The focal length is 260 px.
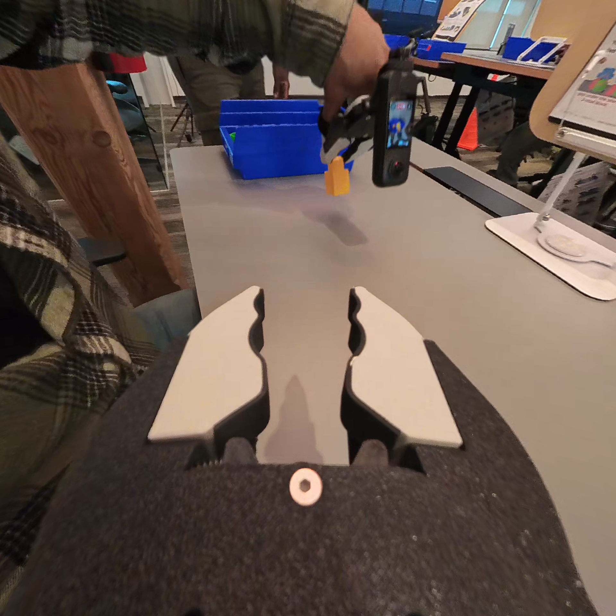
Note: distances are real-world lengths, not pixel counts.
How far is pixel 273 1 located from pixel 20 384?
40.9 centimetres

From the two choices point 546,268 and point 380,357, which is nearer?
point 380,357

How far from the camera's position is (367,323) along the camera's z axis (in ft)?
0.327

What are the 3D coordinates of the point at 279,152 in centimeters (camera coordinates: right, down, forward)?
(-5.9, -32.6, 54.1)

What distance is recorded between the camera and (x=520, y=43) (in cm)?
166.7

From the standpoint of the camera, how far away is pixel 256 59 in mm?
317

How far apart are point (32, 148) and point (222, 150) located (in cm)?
40.8

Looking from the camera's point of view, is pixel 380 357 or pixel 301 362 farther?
pixel 301 362

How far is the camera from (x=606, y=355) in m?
0.310

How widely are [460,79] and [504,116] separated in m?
0.845

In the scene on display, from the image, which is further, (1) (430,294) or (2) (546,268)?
(2) (546,268)

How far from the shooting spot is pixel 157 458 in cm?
5.7

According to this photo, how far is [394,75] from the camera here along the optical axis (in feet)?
0.898

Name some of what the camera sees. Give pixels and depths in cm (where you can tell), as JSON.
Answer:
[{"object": "green block", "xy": [232, 136]}, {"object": "table", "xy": [433, 283], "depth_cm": 37.9}, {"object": "blue bin", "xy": [274, 154], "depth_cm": 54.1}, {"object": "orange block", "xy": [336, 182], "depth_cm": 44.3}, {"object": "tilted board", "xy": [580, 76], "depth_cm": 36.5}, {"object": "wooden post", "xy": [87, 174], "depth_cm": 64.4}]

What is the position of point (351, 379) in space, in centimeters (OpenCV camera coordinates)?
(1.3, 2.1, 7.7)

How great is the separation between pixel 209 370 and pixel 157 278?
0.984 metres

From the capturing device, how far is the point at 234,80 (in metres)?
1.050

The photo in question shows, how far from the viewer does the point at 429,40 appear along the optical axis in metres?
1.962
